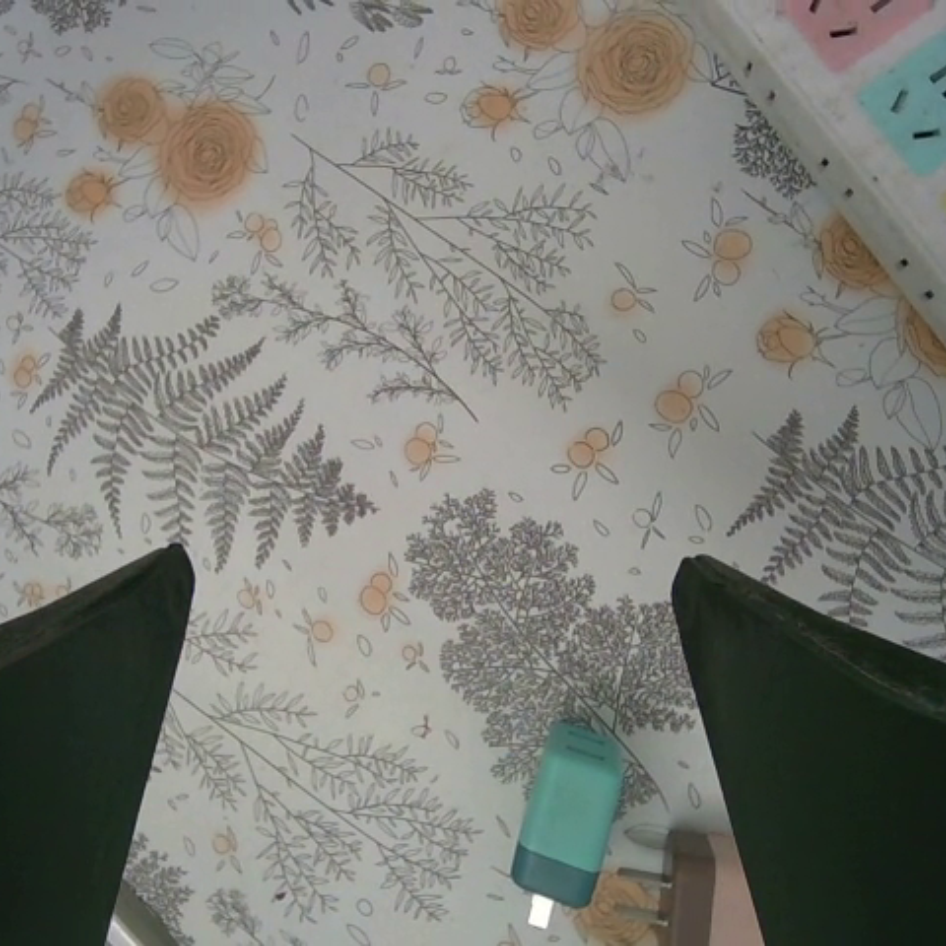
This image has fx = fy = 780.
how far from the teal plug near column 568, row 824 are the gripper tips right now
About 13.7 centimetres straight-line.
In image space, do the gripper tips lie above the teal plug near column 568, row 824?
Yes.
